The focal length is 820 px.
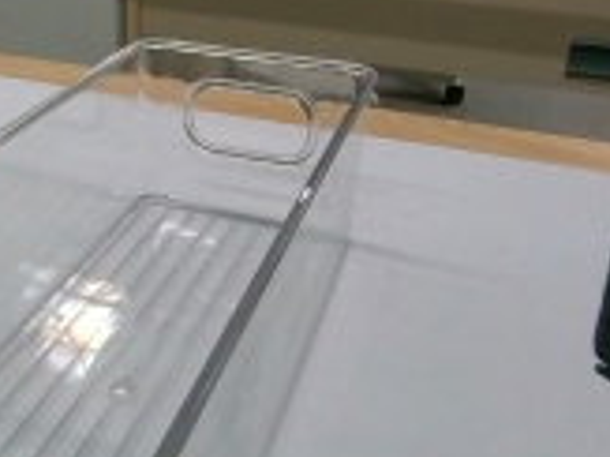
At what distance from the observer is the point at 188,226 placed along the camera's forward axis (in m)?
0.339

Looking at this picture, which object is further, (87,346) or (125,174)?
(125,174)

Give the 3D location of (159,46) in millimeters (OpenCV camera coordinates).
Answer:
(-58, -73, 318)

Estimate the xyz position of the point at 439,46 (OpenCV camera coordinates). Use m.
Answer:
(0.229, -0.320, 1.467)

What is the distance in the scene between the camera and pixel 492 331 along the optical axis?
30.0 centimetres

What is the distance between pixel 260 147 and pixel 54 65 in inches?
11.03

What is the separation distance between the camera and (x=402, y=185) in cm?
39.5

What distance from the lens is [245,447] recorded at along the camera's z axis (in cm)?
19.7

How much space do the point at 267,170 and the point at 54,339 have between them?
12.5 centimetres

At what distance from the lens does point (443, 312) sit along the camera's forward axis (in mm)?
307

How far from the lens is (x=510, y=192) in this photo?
1.303 ft

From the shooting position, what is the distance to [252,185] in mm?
351

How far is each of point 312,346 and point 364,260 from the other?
0.207ft

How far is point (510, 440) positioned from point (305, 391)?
2.34 inches

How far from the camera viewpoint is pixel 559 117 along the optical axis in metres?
2.074

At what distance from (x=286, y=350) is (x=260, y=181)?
13.4 cm

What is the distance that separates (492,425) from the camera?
259mm

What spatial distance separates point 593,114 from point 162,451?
2.042 m

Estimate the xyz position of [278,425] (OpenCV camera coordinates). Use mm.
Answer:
(-9, 56, 241)
